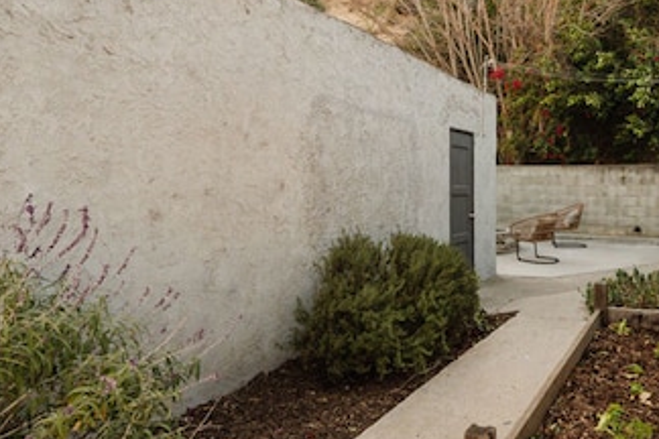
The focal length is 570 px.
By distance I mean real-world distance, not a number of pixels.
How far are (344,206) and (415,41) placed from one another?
1300 centimetres

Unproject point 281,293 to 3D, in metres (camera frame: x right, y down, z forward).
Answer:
(-0.35, 0.60, 4.82)

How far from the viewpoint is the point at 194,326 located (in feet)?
13.5

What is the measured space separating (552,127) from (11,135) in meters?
13.1

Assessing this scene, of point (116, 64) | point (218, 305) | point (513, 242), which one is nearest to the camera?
point (116, 64)

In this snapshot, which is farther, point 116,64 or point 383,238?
point 383,238

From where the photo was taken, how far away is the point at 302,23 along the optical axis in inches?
193

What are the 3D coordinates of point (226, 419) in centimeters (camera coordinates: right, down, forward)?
(-65, 135, 405)

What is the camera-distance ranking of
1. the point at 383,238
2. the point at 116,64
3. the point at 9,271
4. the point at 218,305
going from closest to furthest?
1. the point at 9,271
2. the point at 116,64
3. the point at 218,305
4. the point at 383,238

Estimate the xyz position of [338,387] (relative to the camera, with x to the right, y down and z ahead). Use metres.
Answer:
(0.10, 1.32, 4.55)

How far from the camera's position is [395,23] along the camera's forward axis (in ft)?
62.6

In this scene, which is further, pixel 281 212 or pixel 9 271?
pixel 281 212

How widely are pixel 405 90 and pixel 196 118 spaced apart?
3.12 m

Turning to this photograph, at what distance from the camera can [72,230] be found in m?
3.37

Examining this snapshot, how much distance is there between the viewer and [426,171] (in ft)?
22.7

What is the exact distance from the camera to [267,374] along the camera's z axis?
4715 mm

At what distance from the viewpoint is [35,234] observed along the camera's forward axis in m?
3.22

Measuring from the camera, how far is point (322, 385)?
461 cm

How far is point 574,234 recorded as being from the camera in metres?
13.1

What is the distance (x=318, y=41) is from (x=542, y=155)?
10718 millimetres

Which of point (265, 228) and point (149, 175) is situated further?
point (265, 228)

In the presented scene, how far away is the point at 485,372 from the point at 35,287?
3.17 metres

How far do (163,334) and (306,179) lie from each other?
1.79 meters
